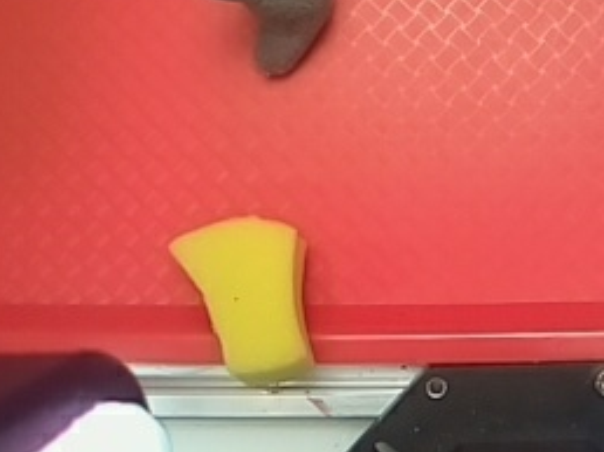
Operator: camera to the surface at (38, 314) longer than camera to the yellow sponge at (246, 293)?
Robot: yes
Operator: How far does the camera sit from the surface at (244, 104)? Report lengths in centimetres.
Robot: 30.1 centimetres
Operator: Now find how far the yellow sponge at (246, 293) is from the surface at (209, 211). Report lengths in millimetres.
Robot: 51 millimetres
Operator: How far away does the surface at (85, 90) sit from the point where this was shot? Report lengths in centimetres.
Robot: 31.1 centimetres
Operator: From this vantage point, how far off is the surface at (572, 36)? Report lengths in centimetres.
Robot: 27.8 centimetres
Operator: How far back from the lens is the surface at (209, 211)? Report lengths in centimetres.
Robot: 30.4 centimetres
